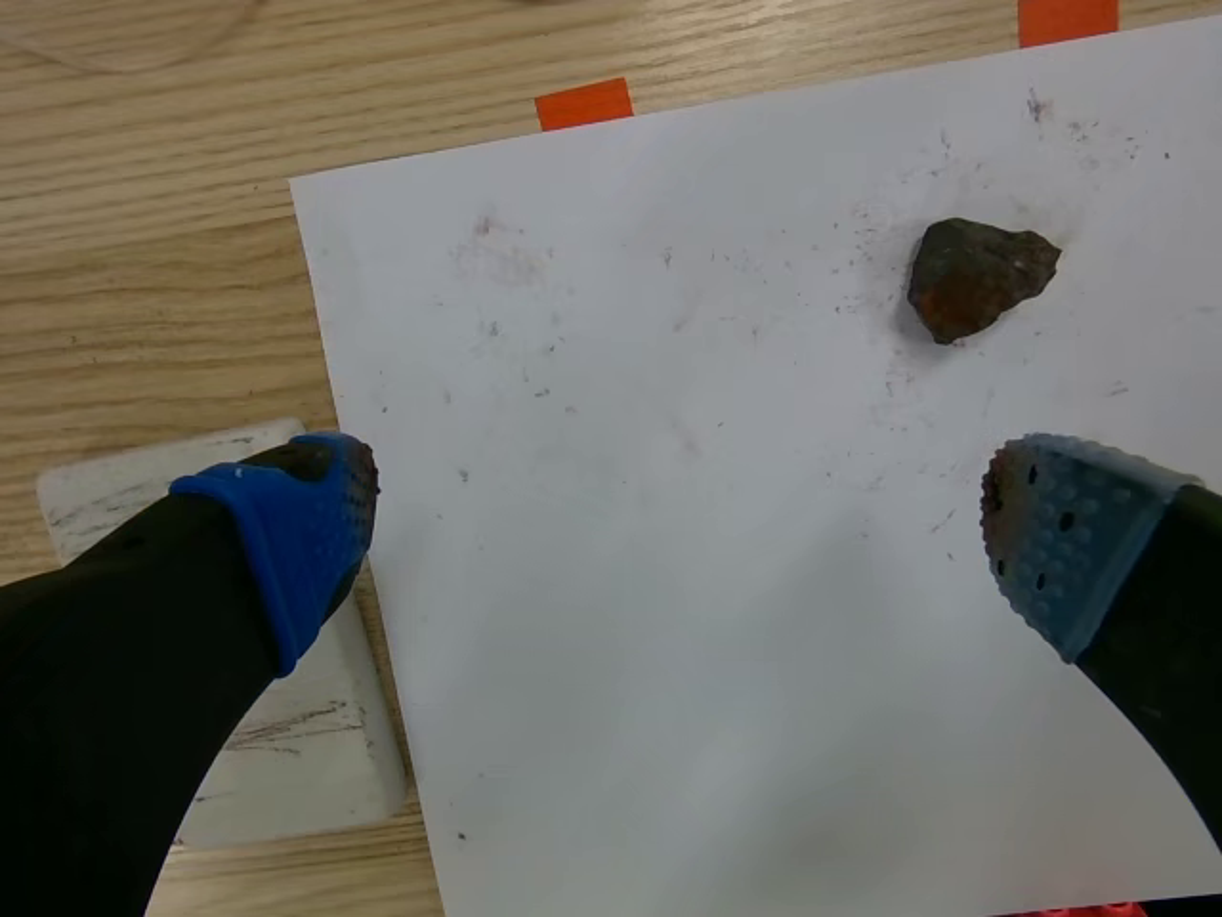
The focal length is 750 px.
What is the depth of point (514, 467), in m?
0.179
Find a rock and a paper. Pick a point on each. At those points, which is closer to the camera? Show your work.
Rock: pixel (978, 277), depth ≈ 15.2 cm
Paper: pixel (726, 575), depth ≈ 18.2 cm
Depths: 15.2 < 18.2
Closer: rock
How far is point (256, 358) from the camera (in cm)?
17.7
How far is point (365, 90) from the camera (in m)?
0.165
